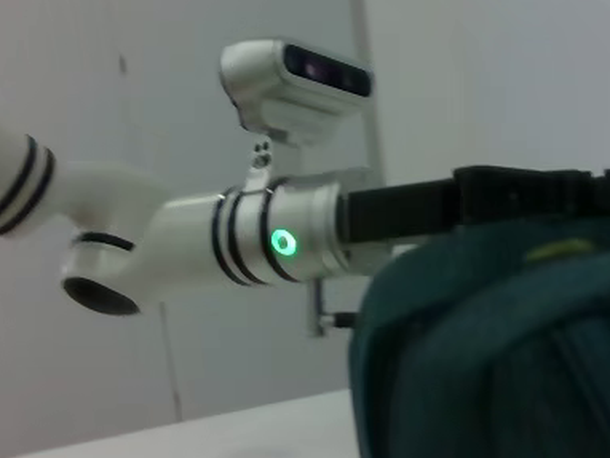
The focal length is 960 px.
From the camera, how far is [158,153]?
1349mm

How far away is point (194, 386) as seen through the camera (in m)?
1.462

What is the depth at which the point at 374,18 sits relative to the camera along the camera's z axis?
4.050ft

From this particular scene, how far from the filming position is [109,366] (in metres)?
1.442

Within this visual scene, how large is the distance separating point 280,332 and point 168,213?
3.016 ft

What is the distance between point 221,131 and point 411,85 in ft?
1.028

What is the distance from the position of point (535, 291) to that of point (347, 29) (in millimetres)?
1070

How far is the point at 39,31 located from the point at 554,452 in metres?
1.161

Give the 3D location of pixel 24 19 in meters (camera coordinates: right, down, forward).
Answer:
(-0.370, -0.276, 1.307)

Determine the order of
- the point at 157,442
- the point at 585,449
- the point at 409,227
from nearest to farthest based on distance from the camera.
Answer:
the point at 585,449, the point at 409,227, the point at 157,442

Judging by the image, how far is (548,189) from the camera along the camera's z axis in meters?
0.428

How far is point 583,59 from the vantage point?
79.6 cm

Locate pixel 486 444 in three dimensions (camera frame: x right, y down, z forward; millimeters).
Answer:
(56, 67, 297)

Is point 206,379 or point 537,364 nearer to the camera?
point 537,364

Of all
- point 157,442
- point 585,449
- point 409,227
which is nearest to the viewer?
point 585,449

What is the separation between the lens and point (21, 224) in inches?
21.30

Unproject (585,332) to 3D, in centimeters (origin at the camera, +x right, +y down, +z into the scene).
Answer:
(8.1, 3.0, 27.6)

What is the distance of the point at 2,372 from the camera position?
1428mm

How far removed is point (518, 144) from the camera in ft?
3.051

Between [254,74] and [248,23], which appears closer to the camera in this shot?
[254,74]

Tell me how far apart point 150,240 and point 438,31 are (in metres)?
0.603

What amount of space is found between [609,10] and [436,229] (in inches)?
15.35
